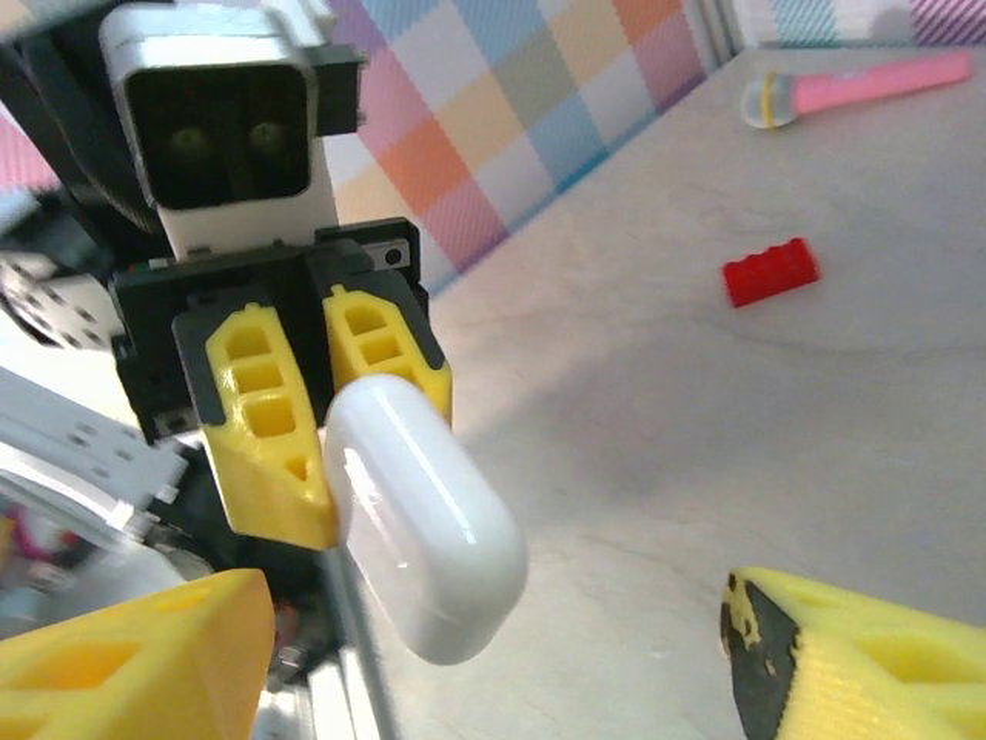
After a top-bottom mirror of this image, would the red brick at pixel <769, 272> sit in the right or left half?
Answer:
Right.
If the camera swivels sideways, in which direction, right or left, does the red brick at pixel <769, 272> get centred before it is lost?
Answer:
Right.
